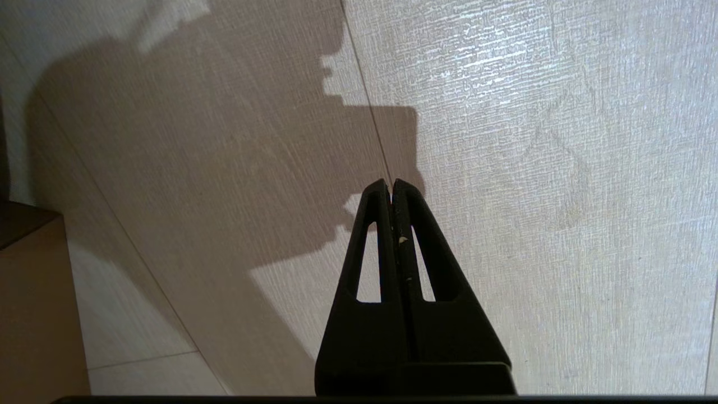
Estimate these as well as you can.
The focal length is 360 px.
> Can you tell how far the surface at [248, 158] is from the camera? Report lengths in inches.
approx. 9.6 inches
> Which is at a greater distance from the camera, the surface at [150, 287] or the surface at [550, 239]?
the surface at [150, 287]
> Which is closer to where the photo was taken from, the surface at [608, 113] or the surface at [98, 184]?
the surface at [608, 113]
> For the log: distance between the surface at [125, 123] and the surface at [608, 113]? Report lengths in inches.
approx. 12.1 inches
